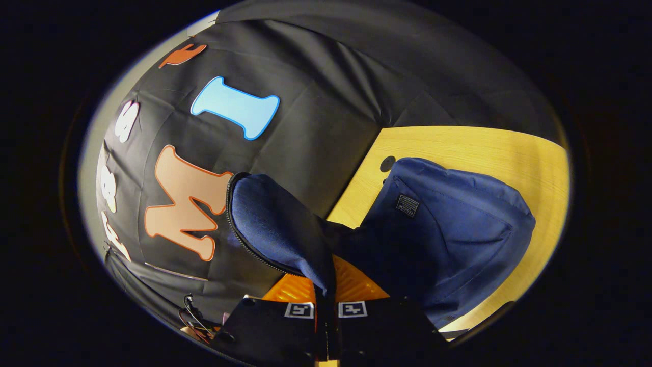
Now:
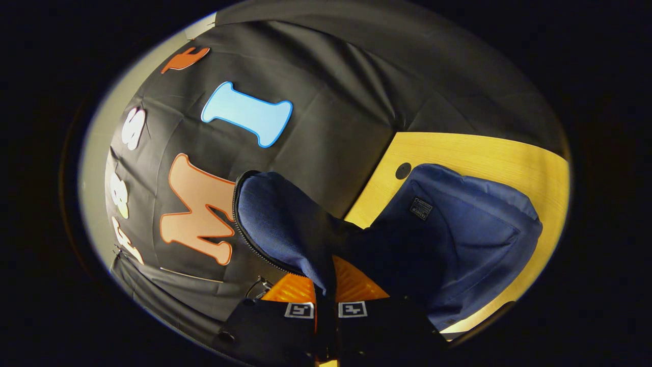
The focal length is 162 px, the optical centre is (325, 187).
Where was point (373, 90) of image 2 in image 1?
[359, 87]
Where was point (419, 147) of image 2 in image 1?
[404, 140]
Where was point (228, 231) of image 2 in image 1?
[212, 225]
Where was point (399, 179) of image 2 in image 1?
[384, 171]
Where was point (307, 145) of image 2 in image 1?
[292, 138]
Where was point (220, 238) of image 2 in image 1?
[203, 232]
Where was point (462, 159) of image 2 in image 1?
[447, 149]
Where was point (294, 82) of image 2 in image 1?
[283, 77]
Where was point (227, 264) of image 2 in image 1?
[210, 260]
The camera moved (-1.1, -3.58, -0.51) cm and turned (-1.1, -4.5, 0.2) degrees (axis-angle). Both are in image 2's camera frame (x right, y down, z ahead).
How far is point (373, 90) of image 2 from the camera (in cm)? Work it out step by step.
In image 1: (359, 87)
Lens distortion: too large to triangulate
Depth ≈ 54.2 cm
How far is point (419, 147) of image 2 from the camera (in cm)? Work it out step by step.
In image 1: (404, 140)
Lens distortion: too large to triangulate
Depth ≈ 46.2 cm
